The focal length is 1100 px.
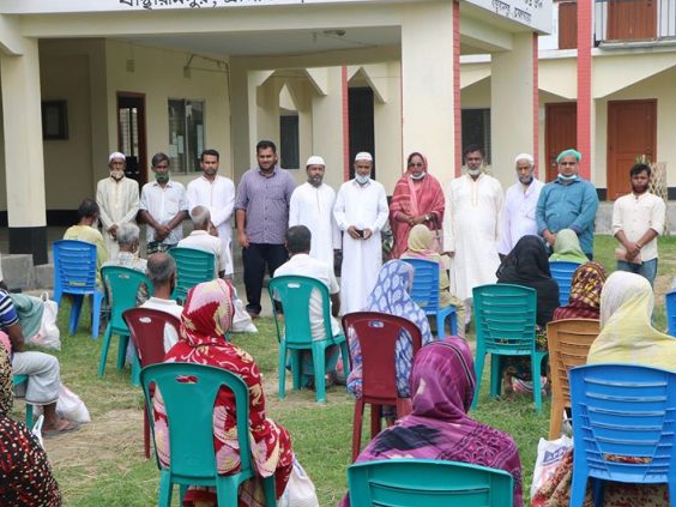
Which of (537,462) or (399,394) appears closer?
(537,462)

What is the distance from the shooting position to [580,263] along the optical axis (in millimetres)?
8377

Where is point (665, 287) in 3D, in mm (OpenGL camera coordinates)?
(3751, -385, -12726)

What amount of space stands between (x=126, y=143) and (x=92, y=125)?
87cm

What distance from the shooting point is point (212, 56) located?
17939 millimetres

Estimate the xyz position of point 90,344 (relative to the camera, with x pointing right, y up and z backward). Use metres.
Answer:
(-2.09, -0.77, -9.25)

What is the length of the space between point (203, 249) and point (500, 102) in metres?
6.66

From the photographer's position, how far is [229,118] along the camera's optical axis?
18.6m

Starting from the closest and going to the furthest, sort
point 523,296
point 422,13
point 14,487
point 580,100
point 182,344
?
point 14,487
point 182,344
point 523,296
point 422,13
point 580,100

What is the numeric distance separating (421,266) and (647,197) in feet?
7.37

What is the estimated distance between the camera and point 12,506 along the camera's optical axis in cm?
284

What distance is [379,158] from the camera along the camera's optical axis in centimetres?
2274

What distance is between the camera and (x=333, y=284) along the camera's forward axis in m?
7.52

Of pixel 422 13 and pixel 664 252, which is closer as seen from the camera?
pixel 422 13

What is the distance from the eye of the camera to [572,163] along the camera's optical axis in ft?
31.3

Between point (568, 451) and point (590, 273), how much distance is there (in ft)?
5.88

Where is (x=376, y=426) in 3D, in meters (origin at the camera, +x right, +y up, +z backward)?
(0.20, -0.89, -5.65)

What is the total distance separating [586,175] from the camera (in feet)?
62.0

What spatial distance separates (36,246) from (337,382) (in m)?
5.43

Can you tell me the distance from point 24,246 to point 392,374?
738cm

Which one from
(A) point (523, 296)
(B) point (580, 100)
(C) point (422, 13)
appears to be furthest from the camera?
(B) point (580, 100)

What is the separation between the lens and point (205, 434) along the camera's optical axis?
4.19 meters

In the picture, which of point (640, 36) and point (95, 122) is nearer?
point (95, 122)
